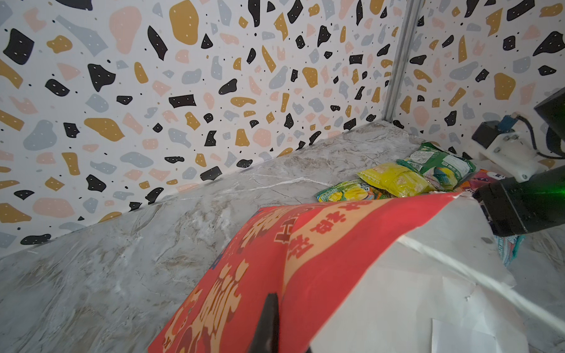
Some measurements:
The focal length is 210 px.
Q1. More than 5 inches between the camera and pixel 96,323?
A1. Yes.

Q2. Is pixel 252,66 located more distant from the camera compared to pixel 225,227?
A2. Yes.

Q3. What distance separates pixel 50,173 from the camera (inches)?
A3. About 17.0 inches.

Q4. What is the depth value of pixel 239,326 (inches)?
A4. About 4.1 inches.

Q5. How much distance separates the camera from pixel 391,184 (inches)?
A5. About 17.5 inches.

